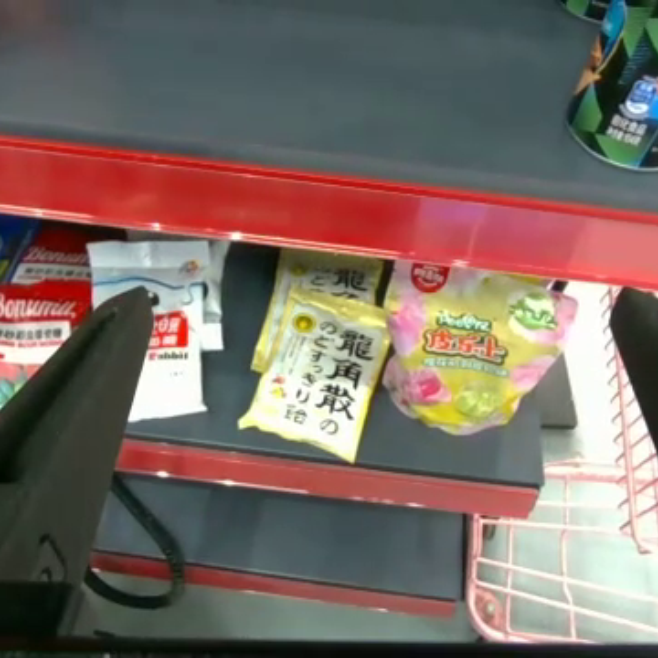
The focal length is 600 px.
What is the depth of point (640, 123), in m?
0.285
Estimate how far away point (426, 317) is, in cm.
58.3
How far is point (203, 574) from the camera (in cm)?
99.6
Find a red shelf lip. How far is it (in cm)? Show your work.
Location: (298, 185)
Edges: (275, 241), (283, 173)
Span in pixels = √((283 - 275)² + (241 - 173)²) = 68 px
Real span ≈ 3.6 cm
Distance = focal length × real span / span in pixels = 600 × 3.6 / 68 = 31.8 cm
